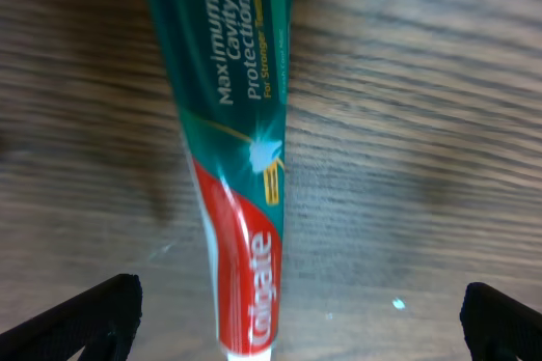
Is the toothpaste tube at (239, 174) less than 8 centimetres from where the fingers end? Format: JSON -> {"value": true}
